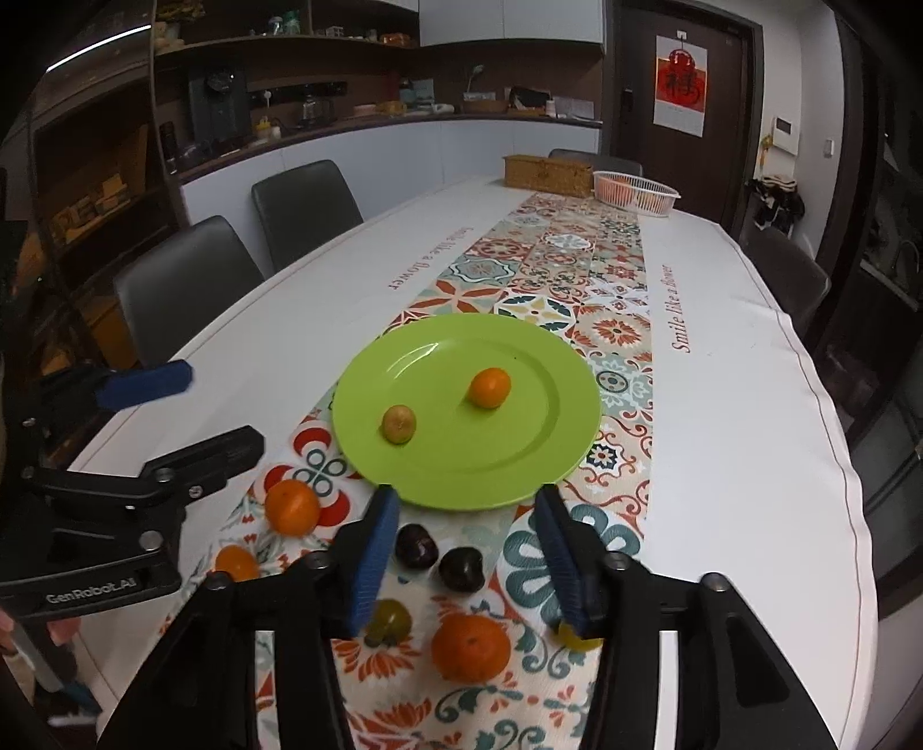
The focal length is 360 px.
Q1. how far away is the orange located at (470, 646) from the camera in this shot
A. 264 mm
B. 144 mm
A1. B.

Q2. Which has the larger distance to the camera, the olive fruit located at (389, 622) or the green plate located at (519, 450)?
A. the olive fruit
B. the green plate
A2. B.

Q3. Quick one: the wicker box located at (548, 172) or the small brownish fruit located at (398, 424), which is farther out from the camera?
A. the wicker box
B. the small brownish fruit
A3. A.

